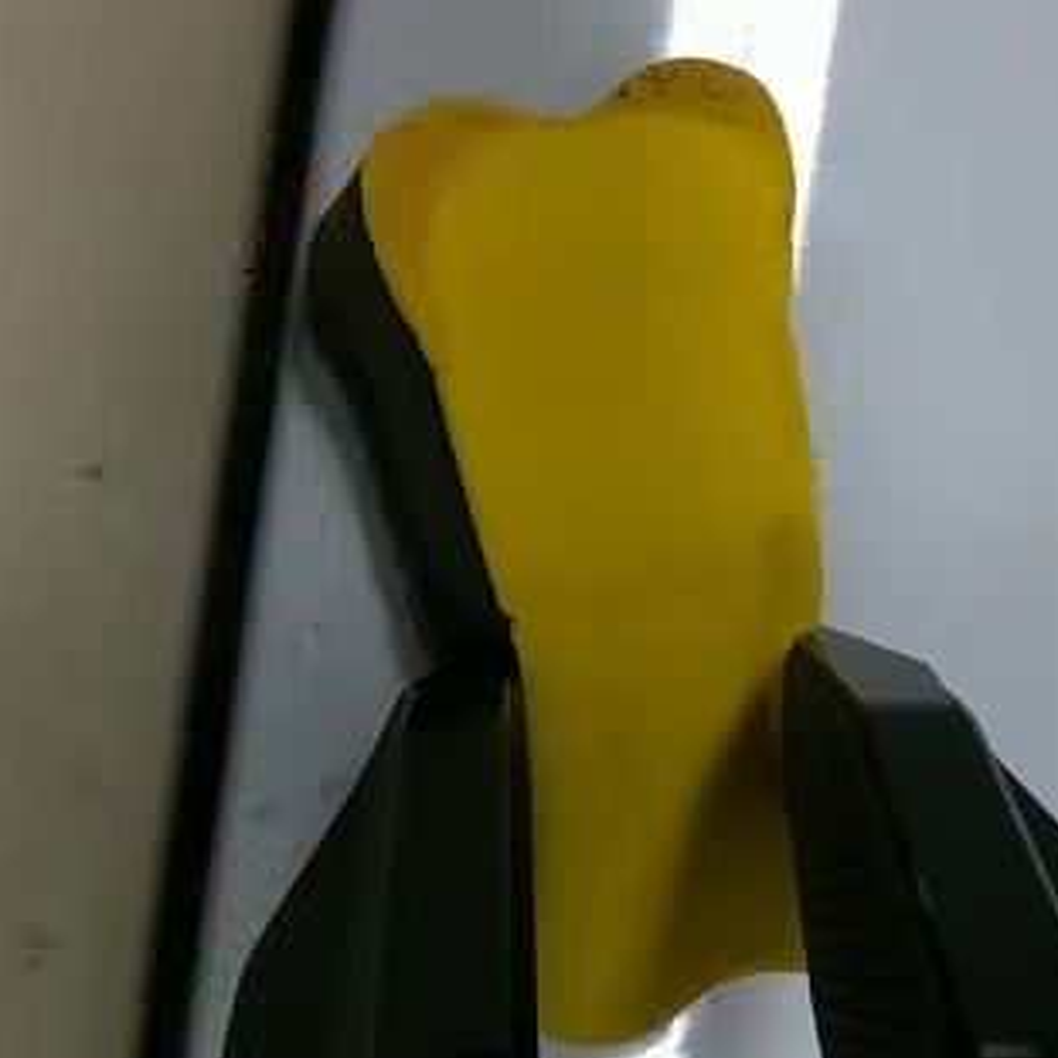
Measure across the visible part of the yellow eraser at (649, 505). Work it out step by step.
Real size ≈ 6.4 cm
Edge pixels: (564, 115), (751, 973)
Apparent size = √((751 − 564)² + (973 − 115)²) = 878 px
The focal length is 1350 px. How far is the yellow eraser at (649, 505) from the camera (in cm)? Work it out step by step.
Depth = focal length × real size ÷ apparent size = 1350 × 6.4 ÷ 878 = 9.8 cm
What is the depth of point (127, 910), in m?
0.107
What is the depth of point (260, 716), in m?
0.109
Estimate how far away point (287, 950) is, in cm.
6.9
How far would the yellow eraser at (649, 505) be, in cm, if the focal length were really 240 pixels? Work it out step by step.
Depth = focal length × real size ÷ apparent size = 240 × 6.4 ÷ 878 = 1.7 cm
